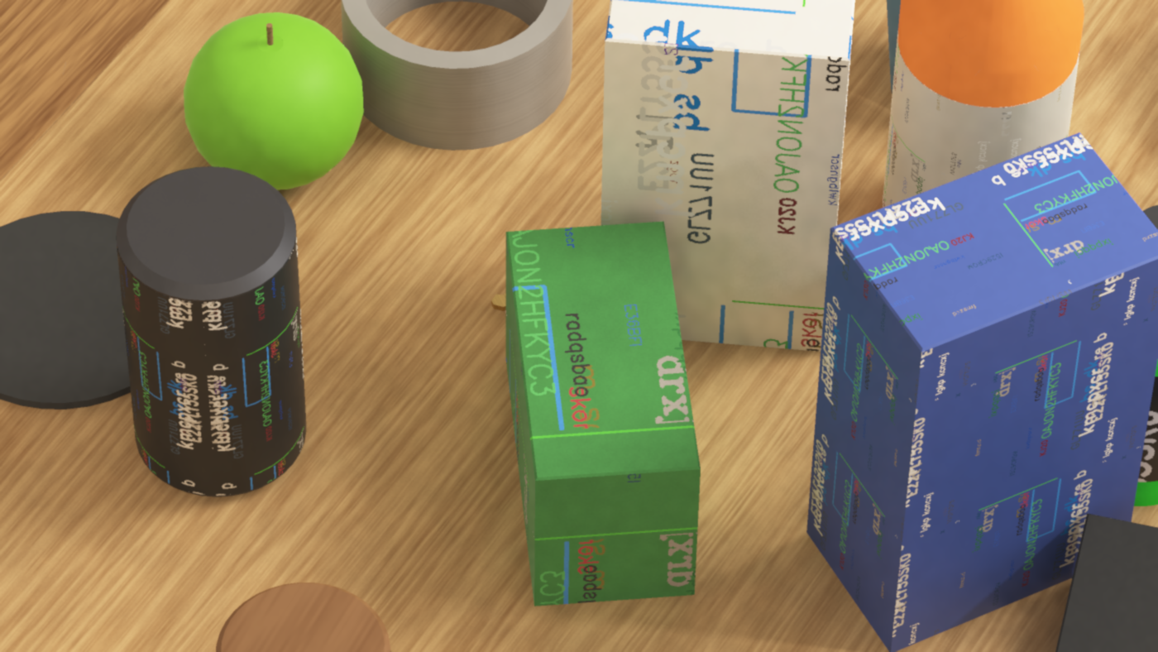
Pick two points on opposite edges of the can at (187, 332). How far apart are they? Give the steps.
Real size ≈ 6.5 cm
Endpoints: (124, 336), (300, 327)
Size in the image = sqrt((300 - 124)^2 + (336 - 327)^2) = 176 px
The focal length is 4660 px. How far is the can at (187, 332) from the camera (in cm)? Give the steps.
Depth = focal length * real size / size in the image = 4660 * 6.5 / 176 = 172.1 cm
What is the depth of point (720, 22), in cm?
171.8
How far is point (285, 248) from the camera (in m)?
1.705
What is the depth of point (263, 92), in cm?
183.7
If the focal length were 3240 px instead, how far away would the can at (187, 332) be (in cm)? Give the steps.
Depth = focal length * real size / size in the image = 3240 * 6.5 / 176 = 119.7 cm
